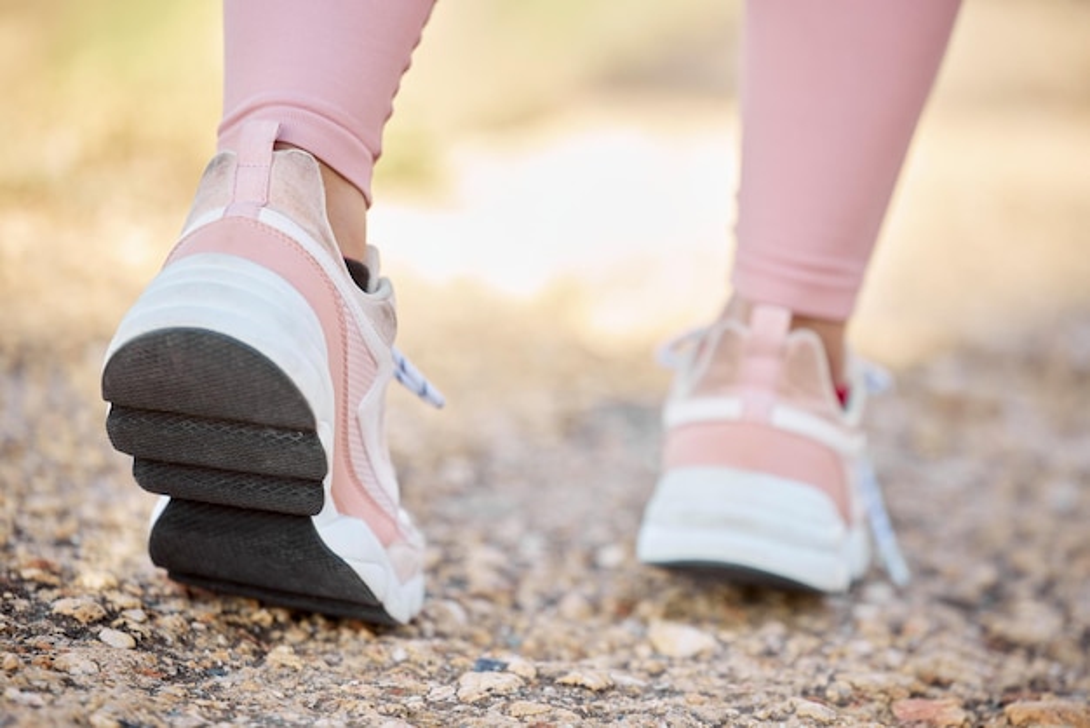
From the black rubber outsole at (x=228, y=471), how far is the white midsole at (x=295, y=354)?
approximately 5.0 centimeters
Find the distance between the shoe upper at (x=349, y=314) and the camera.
approximately 65.6 centimeters
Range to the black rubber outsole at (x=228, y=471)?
approximately 63.0 centimeters
